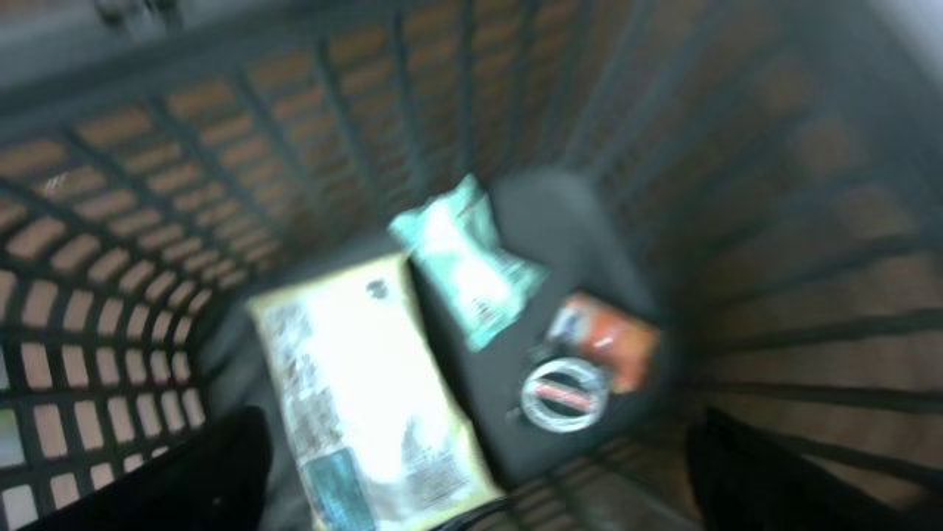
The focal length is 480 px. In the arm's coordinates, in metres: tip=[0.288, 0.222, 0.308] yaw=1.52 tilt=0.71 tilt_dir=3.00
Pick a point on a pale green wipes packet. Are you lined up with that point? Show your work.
Pale green wipes packet: at (486, 280)
Where the gripper would land, going straight down: (445, 403)
Offset right in the picture ~ 0.030 m
Offset up in the picture ~ 0.092 m
Picture right, in the arm's axes = (cos(yaw), sin(yaw)) = (cos(1.52), sin(1.52)) = (0.051, 0.999)
Picture up, in the arm's axes = (-sin(yaw), cos(yaw)) = (-0.999, 0.051)
Move = offset right * picture right + offset up * picture up = 0.030 * (0.051, 0.999) + 0.092 * (-0.999, 0.051) = (-0.090, 0.035) m
Goal = tip + move = (0.288, 0.222) + (-0.090, 0.035) = (0.198, 0.257) m
Distance to move = sqrt((-0.090)**2 + 0.035**2) = 0.097 m
Lined up (within 0.02 m)? 0.097 >= 0.02, so no
